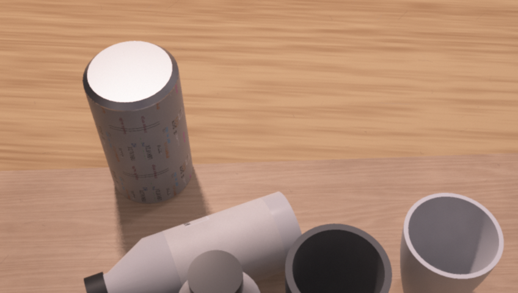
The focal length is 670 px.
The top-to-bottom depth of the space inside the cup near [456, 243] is 8 centimeters.
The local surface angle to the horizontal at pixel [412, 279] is 82 deg.
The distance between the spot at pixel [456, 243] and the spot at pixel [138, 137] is 24 centimeters.
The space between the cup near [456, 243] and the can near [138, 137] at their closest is 17 centimeters.
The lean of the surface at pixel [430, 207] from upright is 4 deg.
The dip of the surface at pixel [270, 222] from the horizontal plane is 12 deg.
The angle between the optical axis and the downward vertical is 38 deg.
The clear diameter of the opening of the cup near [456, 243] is 6 centimeters.
